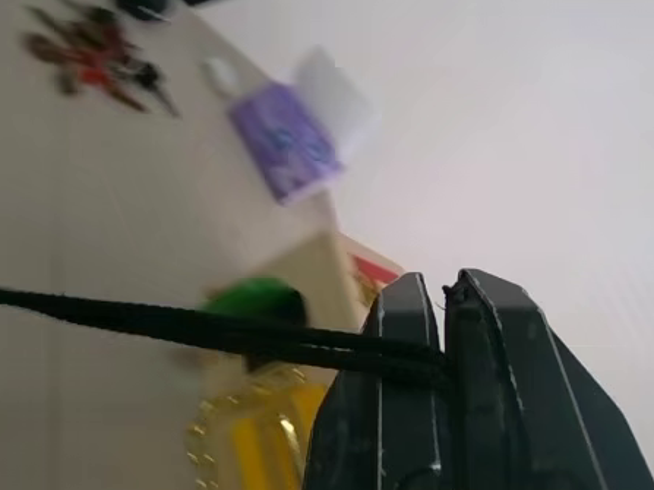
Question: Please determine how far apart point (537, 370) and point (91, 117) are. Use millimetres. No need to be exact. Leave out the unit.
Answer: 427

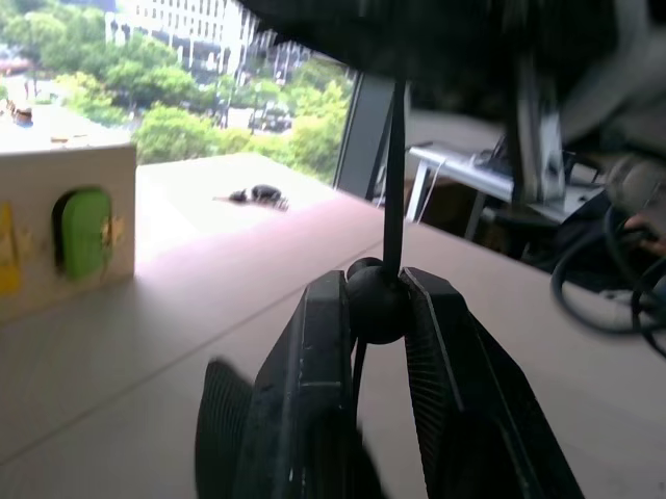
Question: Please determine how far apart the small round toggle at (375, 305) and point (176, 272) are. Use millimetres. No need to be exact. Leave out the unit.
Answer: 338

